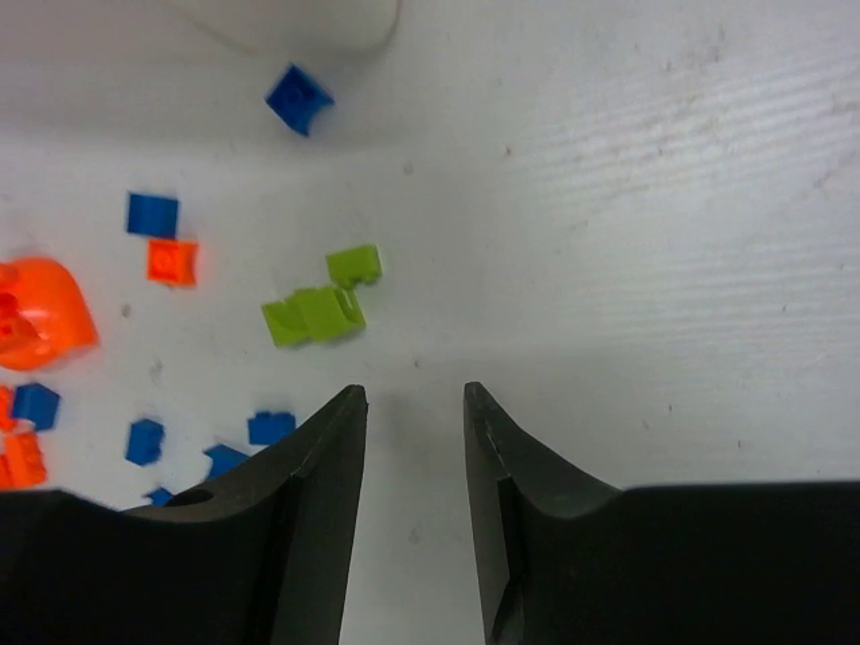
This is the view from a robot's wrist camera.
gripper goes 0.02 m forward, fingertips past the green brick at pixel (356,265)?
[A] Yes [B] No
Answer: [B] No
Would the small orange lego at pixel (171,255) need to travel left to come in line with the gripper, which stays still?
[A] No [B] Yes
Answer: [A] No
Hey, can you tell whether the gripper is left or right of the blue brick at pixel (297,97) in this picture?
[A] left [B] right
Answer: [B] right
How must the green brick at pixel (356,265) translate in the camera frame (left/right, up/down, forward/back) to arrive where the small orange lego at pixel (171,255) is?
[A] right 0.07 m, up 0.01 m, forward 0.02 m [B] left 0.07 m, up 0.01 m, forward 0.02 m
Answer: [B] left 0.07 m, up 0.01 m, forward 0.02 m
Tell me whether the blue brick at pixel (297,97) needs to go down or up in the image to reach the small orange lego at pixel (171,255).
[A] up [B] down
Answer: [B] down
